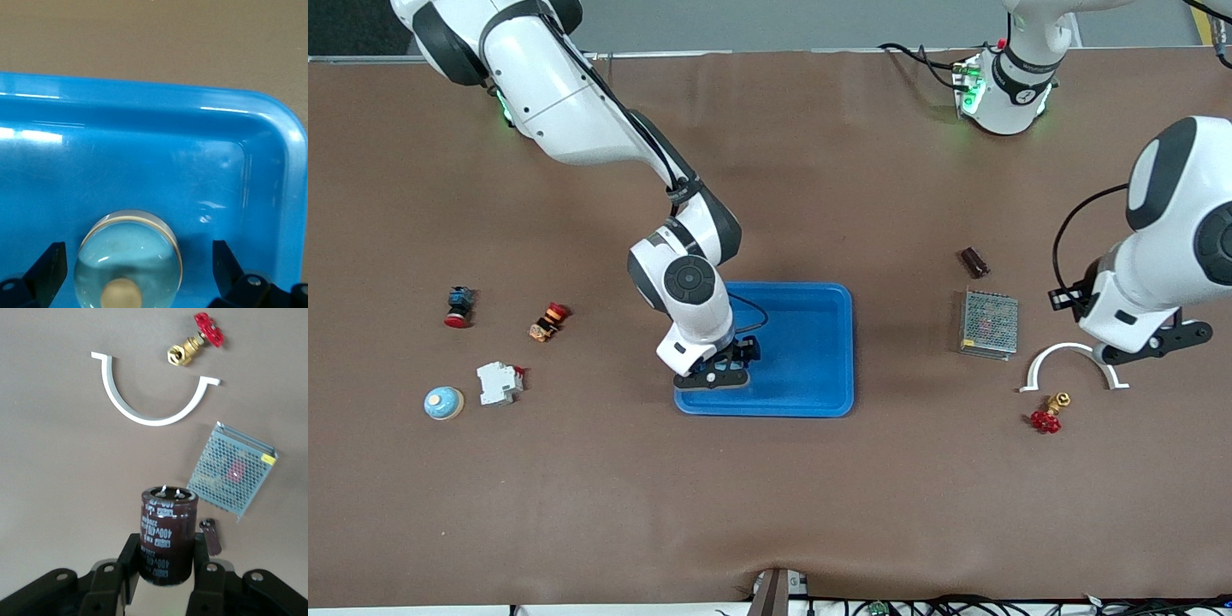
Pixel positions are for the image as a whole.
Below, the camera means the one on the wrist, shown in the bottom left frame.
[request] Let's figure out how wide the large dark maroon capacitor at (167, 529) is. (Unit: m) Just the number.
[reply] 0.03
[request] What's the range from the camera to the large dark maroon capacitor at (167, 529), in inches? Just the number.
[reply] 5
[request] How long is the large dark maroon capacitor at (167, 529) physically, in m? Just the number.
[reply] 0.05
